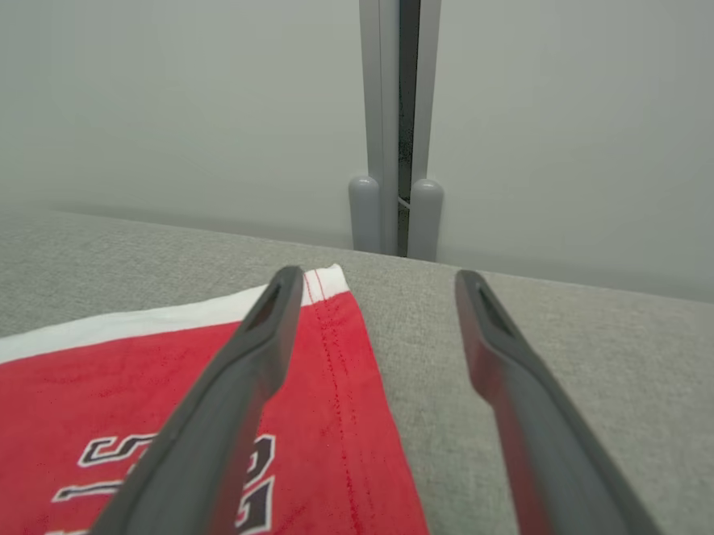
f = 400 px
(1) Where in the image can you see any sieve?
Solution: I can't find the sieve in this picture.
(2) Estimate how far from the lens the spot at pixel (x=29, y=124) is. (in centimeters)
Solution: 53.9 cm
